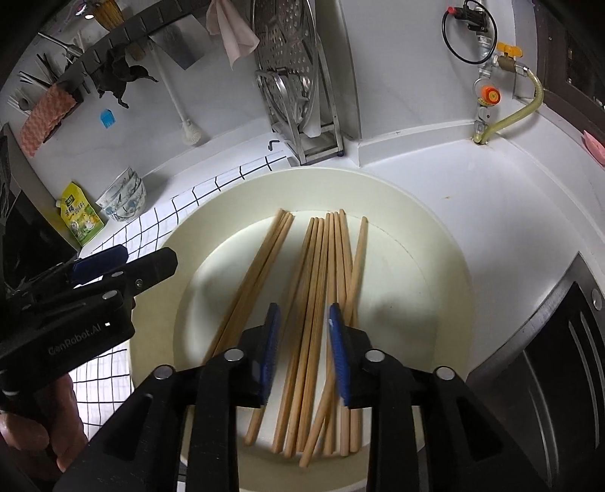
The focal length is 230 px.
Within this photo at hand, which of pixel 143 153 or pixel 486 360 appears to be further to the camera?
pixel 143 153

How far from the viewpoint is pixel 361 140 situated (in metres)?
0.327

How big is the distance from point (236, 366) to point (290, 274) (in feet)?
0.532

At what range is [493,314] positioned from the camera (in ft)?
0.580

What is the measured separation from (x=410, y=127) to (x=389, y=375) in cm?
40.5

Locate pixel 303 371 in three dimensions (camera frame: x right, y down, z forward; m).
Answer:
(0.000, 0.092, 0.172)

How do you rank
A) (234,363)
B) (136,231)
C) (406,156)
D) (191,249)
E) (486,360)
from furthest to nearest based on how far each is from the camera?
(136,231) → (406,156) → (191,249) → (486,360) → (234,363)

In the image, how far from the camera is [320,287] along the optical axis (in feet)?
0.701

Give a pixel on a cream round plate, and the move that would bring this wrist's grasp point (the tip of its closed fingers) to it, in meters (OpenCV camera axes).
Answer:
(303,178), offset (-0.002, -0.124, 0.116)

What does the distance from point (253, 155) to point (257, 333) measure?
1.461 feet

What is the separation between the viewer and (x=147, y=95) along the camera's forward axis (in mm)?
328

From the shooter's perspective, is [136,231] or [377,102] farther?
[136,231]

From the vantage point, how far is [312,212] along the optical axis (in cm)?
27.0

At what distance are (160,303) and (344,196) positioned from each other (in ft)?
0.755

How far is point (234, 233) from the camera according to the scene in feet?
0.914

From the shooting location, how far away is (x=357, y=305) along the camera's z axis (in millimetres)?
198

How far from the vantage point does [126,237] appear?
37.9 cm

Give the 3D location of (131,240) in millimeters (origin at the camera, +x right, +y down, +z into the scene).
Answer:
(-347, -35, 374)
